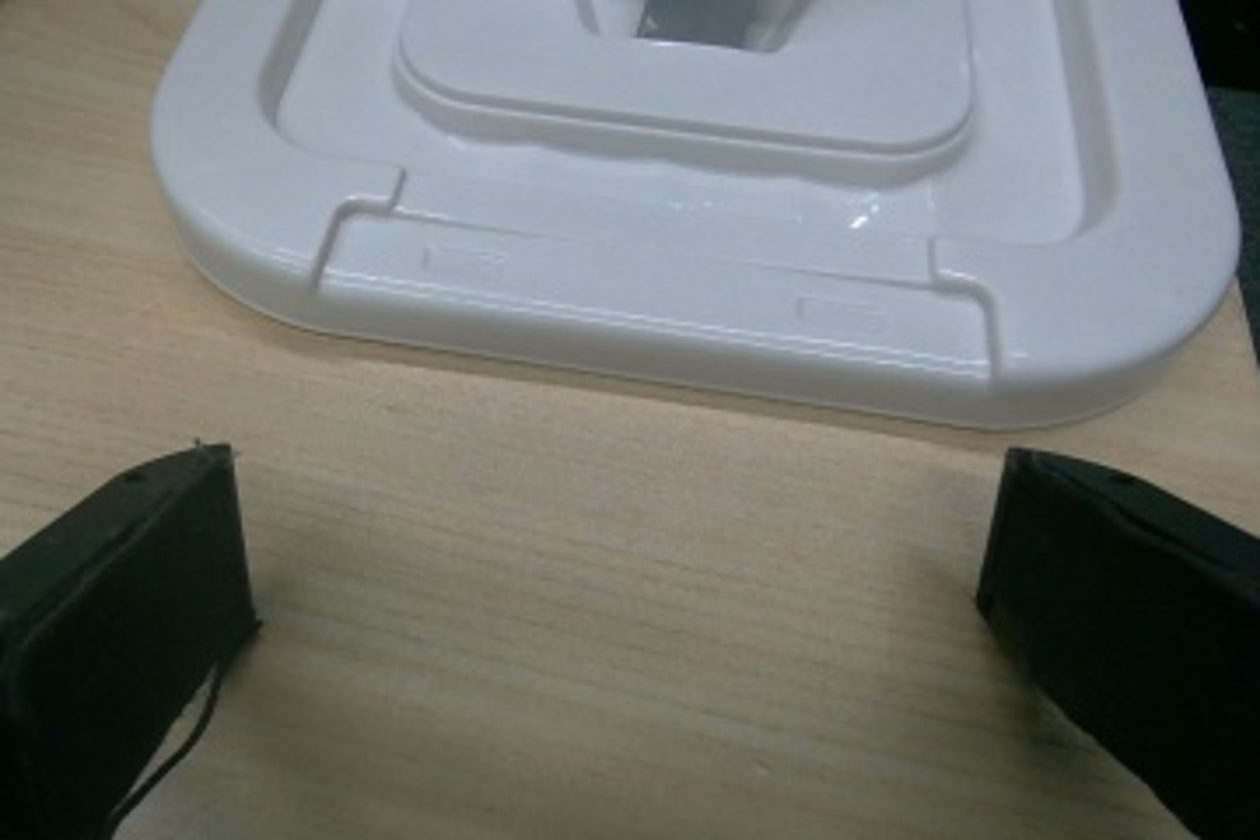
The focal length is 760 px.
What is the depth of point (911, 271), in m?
0.107
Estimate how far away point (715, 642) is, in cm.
9.4
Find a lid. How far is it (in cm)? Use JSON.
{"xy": [680, 264], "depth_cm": 10.8}
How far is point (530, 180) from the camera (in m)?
0.122
